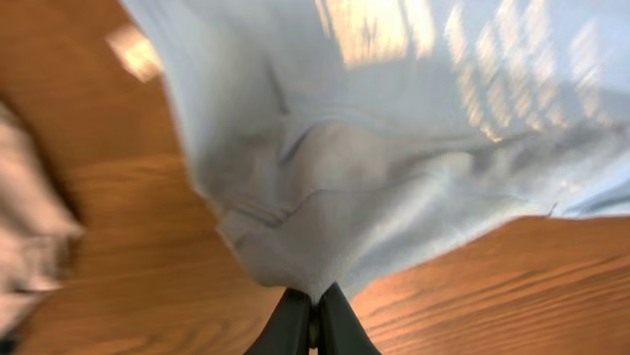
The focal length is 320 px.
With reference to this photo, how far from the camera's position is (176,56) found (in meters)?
0.24

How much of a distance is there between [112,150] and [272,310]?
20.0cm

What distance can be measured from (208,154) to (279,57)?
98 millimetres

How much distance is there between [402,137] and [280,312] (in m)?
0.22

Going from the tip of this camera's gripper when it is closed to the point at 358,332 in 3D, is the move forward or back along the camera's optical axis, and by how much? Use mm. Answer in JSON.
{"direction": "back", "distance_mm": 33}

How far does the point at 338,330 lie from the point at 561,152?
0.29m

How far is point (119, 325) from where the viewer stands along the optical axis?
0.985ft

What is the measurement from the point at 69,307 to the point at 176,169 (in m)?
0.17

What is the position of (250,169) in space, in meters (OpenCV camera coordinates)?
(-0.055, -0.008, 0.268)

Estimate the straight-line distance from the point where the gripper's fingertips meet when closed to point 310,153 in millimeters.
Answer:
174

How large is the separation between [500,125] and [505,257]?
127 mm

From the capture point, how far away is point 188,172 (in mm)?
273

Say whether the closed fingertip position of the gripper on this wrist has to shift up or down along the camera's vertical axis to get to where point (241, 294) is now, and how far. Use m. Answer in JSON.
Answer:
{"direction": "down", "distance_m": 0.074}

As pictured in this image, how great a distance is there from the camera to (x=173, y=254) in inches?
11.34

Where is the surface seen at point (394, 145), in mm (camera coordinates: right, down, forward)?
(65, -27, 264)

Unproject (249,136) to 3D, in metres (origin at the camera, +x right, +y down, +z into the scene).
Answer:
(-0.055, -0.035, 0.264)

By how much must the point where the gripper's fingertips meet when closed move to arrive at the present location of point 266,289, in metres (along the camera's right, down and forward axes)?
(-0.045, 0.070, 0.203)

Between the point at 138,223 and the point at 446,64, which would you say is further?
the point at 138,223

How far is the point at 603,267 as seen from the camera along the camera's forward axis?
30.8 centimetres

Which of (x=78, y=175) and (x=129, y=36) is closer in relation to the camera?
(x=129, y=36)

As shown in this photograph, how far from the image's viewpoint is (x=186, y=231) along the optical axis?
0.28 metres

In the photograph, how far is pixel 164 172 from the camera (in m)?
0.27

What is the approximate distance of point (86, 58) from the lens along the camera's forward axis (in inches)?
9.87

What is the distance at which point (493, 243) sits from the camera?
297 millimetres

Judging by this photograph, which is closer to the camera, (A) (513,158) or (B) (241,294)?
(A) (513,158)
